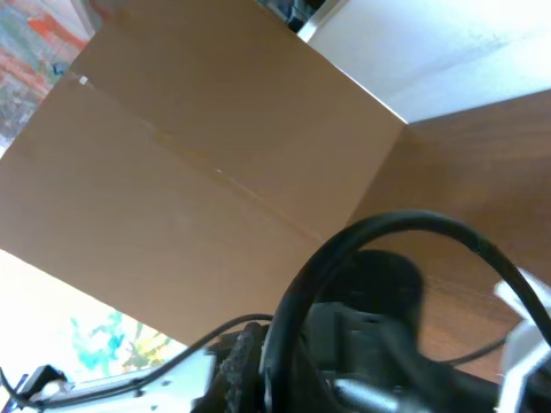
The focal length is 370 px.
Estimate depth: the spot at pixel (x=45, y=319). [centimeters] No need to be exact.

About 191 centimeters.

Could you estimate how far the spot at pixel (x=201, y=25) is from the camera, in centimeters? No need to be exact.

About 89 centimeters.

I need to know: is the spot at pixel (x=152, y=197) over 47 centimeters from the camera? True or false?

True.

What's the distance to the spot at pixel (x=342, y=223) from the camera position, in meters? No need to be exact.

About 1.02 meters.

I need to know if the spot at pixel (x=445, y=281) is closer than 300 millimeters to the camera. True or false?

False.

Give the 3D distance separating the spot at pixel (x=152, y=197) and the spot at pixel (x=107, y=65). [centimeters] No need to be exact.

About 32 centimeters.

